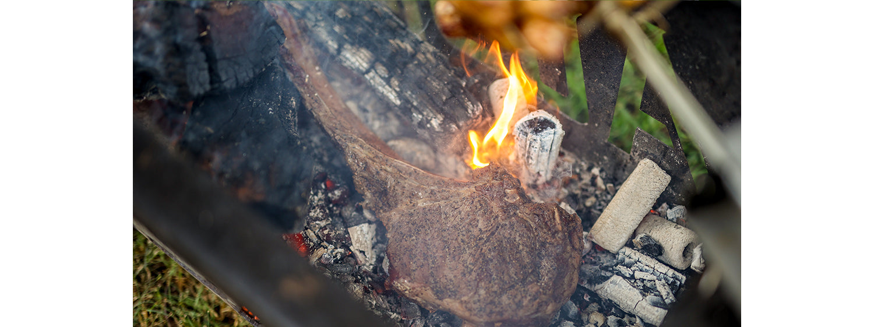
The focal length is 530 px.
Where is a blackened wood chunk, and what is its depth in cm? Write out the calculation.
Pixel: (255, 143)
Opposite edges: (225, 92), (293, 222)
Apparent size = sqrt((293 - 225)**2 + (222 - 92)**2) = 147 px
Physical size ~ 14.0 cm
Depth = focal length * physical size / apparent size = 530 * 14.0 / 147 = 50.5 cm
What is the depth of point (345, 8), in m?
0.580
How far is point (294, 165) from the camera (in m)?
0.529
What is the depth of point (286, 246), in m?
0.512
